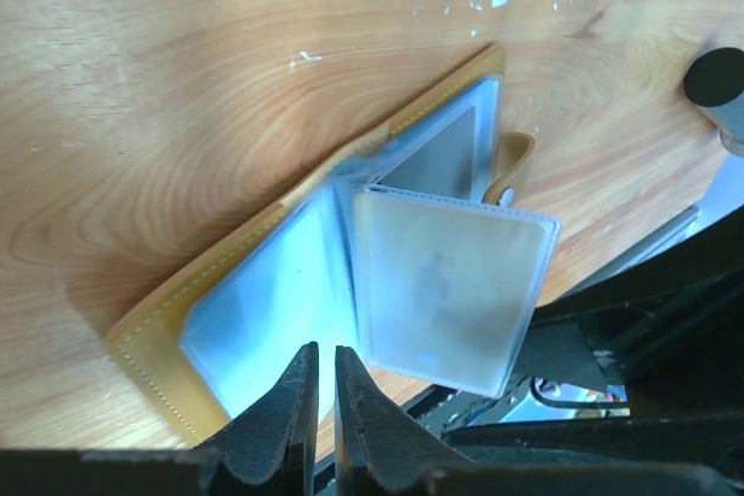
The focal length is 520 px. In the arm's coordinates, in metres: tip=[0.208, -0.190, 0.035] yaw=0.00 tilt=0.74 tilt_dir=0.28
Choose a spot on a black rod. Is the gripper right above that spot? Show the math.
Black rod: pixel (733, 90)
Going straight down, the gripper lands at: (279, 315)
Offset right in the picture: about 0.334 m
Offset up in the picture: about 0.004 m
Picture right, in the arm's axes = (cos(yaw), sin(yaw)) = (cos(0.00), sin(0.00)) = (1.000, 0.000)
Picture up, in the arm's axes = (-sin(yaw), cos(yaw)) = (0.000, 1.000)
Move = offset right * picture right + offset up * picture up = 0.334 * (1.000, 0.000) + 0.004 * (0.000, 1.000) = (0.334, 0.004) m
New position = tip + move = (0.208, -0.190) + (0.334, 0.004) = (0.542, -0.186) m
Length of the move = sqrt(0.334^2 + 0.004^2) = 0.334 m
Lined up (within 0.02 m)? 0.334 >= 0.02, so no
